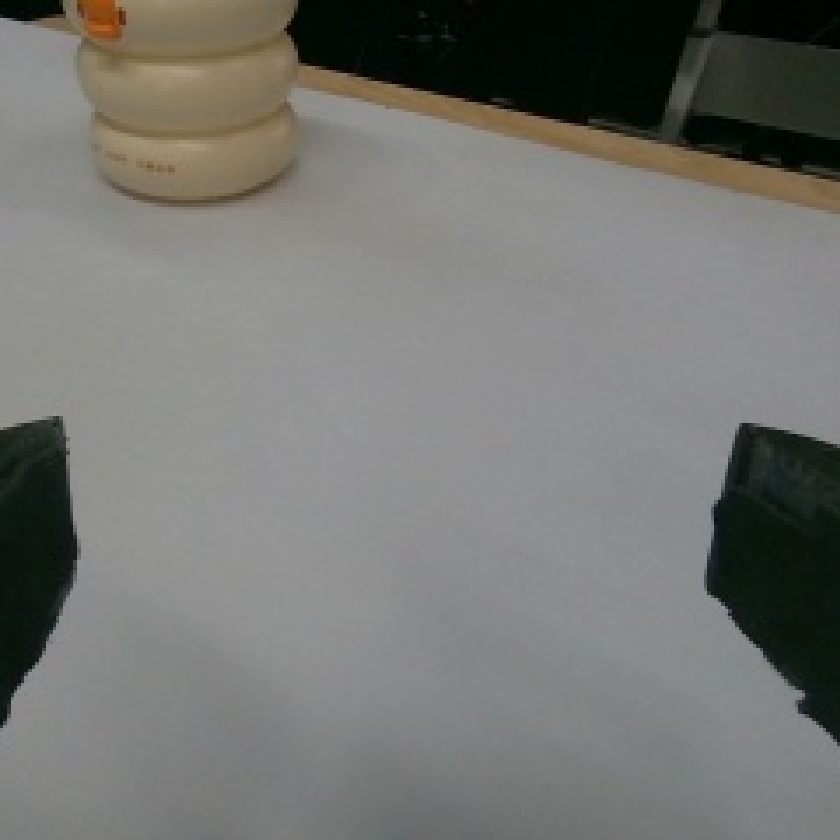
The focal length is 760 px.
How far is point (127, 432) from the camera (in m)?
0.24
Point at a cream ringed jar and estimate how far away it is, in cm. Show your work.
Location: (187, 89)
Opposite edges: (89, 101), (288, 101)
Size in the image = 288 − 89 = 199 px
True size ≈ 8.9 cm
Depth = focal length × true size ÷ size in the image = 760 × 8.9 ÷ 199 = 34.0 cm
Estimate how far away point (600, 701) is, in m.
0.17
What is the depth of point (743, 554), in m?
0.08
